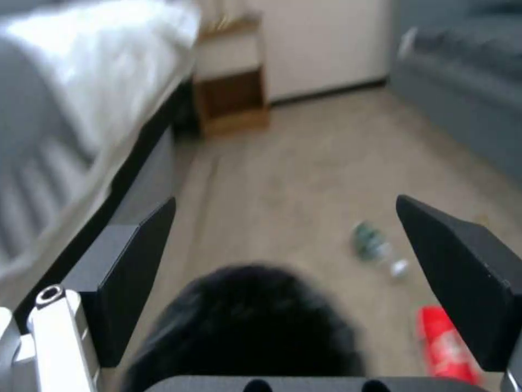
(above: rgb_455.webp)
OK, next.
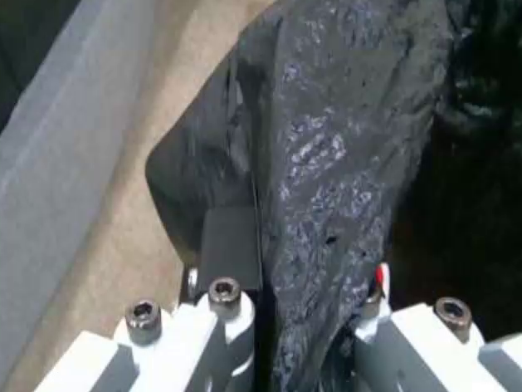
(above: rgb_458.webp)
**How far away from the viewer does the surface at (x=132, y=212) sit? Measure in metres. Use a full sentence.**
The distance from the camera to the surface at (x=132, y=212) is 0.62m.

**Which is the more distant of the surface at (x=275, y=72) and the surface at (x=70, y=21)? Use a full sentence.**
Of the surface at (x=275, y=72) and the surface at (x=70, y=21), the one sitting further away is the surface at (x=70, y=21).

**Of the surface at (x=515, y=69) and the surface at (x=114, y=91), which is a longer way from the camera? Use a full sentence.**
From the camera's viewpoint, the farther of the surface at (x=515, y=69) and the surface at (x=114, y=91) is the surface at (x=114, y=91).

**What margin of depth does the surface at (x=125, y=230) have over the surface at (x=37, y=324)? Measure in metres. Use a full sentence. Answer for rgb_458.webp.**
The front-to-back separation from the surface at (x=37, y=324) back to the surface at (x=125, y=230) is 0.08m.

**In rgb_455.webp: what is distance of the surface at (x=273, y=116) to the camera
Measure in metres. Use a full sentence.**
The z-distance from the camera to the surface at (x=273, y=116) is 1.76m.

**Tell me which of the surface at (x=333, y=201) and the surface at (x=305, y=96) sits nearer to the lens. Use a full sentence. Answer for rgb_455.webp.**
When the surface at (x=333, y=201) and the surface at (x=305, y=96) are compared by distance to the camera, the closer is the surface at (x=333, y=201).

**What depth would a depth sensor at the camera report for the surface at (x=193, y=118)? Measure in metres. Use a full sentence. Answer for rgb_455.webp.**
The photo places the surface at (x=193, y=118) at a depth of 1.82m.

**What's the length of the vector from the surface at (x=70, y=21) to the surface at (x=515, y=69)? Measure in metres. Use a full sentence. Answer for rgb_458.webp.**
The distance separating the surface at (x=70, y=21) and the surface at (x=515, y=69) is roughly 0.53m.

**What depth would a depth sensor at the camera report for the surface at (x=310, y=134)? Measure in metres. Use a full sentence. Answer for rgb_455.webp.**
The range from the camera to the surface at (x=310, y=134) is 1.46m.

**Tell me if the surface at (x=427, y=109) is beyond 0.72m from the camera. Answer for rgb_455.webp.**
Yes

